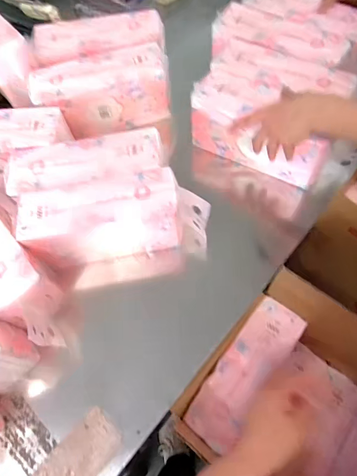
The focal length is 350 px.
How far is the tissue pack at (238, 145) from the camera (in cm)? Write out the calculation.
Edge pixels: (190, 103), (317, 173)
True span ≈ 27.5 cm
Apparent span = sqrt((317 - 190)^2 + (173 - 103)^2) = 145 px
Distance = focal length * true span / apparent span = 350 * 27.5 / 145 = 66.4 cm
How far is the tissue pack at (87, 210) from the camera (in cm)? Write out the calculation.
Edge pixels: (15, 237), (177, 206)
True span ≈ 28.5 cm
Apparent span = sqrt((177 - 15)^2 + (237 - 206)^2) = 165 px
Distance = focal length * true span / apparent span = 350 * 28.5 / 165 = 60.5 cm
